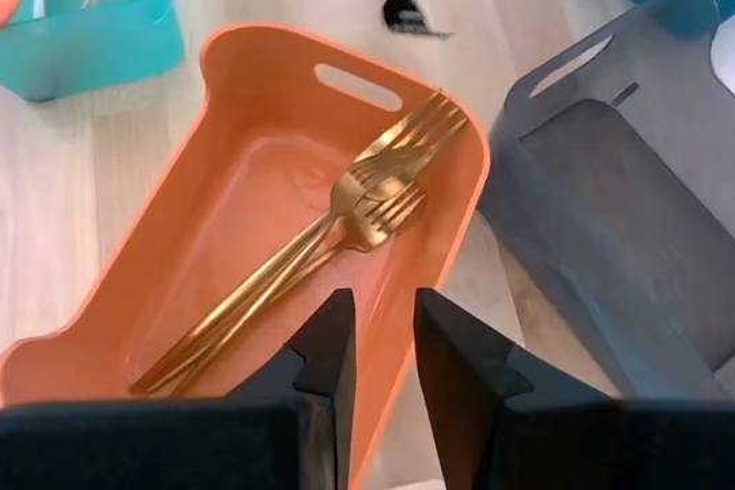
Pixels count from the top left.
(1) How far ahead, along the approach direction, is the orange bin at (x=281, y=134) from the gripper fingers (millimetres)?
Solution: 184
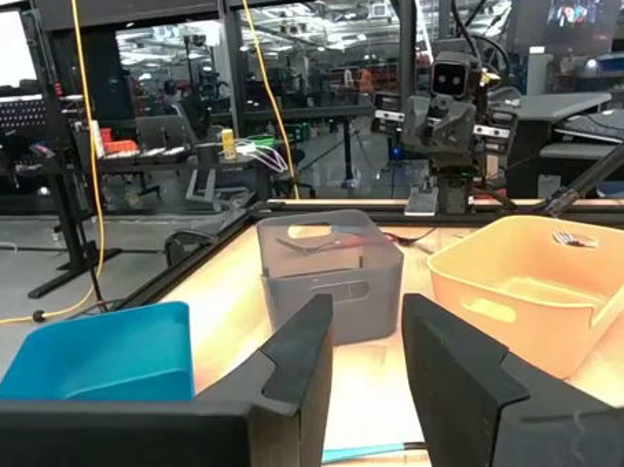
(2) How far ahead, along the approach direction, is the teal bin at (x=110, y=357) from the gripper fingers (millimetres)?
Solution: 235
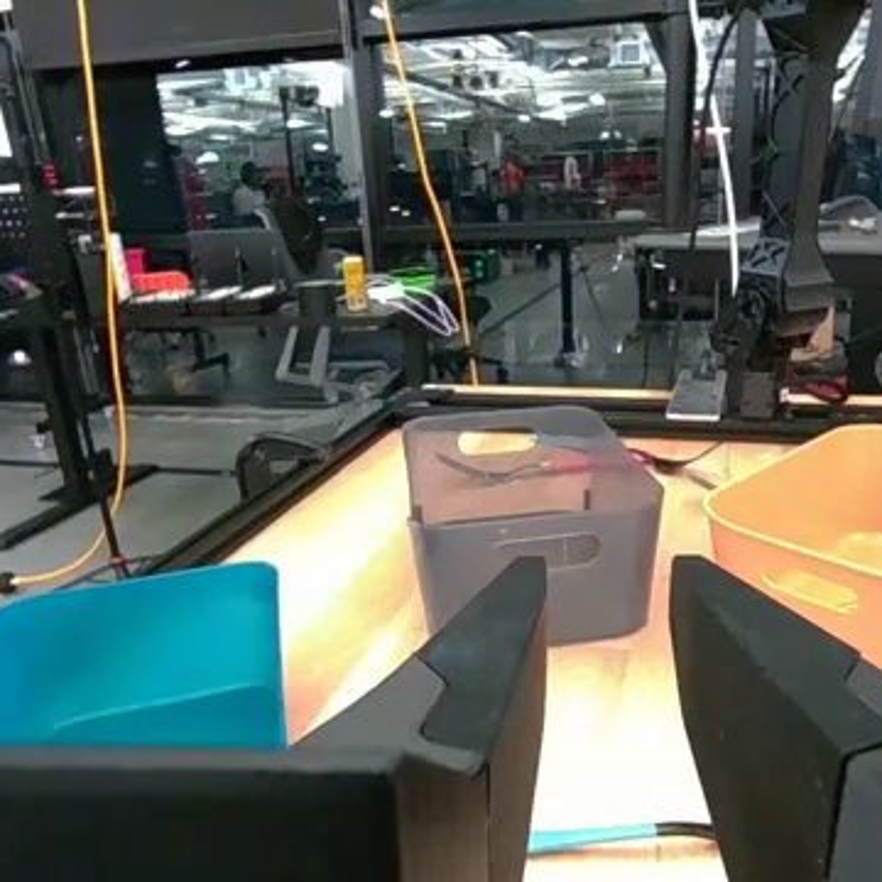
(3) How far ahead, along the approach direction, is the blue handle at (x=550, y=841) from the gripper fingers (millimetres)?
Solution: 138
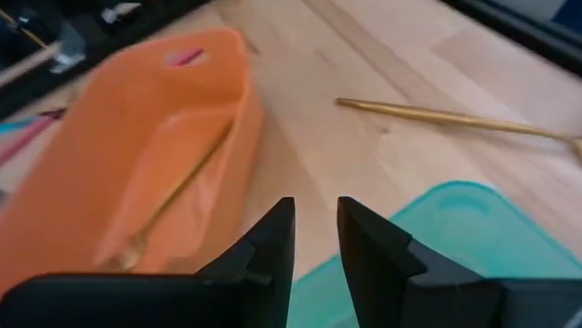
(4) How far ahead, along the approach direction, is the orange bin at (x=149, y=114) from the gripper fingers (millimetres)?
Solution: 203
